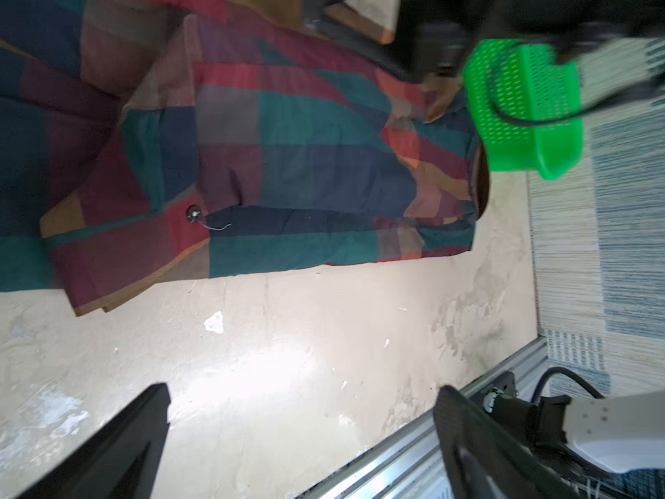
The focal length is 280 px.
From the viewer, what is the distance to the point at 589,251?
26.05 inches

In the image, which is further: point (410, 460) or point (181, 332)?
point (410, 460)

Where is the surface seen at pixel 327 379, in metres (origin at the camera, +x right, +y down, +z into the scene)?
(-0.008, 0.134, 0.312)

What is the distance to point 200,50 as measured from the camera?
6.63 inches

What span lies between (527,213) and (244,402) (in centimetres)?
72.2

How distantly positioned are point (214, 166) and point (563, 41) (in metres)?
0.20

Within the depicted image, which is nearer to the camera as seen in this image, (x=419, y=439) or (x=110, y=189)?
(x=110, y=189)

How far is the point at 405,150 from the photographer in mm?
382

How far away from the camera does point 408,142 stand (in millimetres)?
385

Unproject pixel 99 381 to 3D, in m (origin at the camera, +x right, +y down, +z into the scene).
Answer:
(-0.165, 0.087, 0.182)

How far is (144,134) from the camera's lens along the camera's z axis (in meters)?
0.15

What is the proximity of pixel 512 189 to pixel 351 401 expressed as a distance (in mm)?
560

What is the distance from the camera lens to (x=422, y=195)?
0.35 metres

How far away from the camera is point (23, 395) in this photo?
0.16 metres

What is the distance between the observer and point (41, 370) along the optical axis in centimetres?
16.3

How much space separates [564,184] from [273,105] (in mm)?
738

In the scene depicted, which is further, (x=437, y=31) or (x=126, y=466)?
(x=437, y=31)

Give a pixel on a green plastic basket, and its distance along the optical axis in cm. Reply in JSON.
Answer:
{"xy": [523, 108], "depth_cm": 45.1}
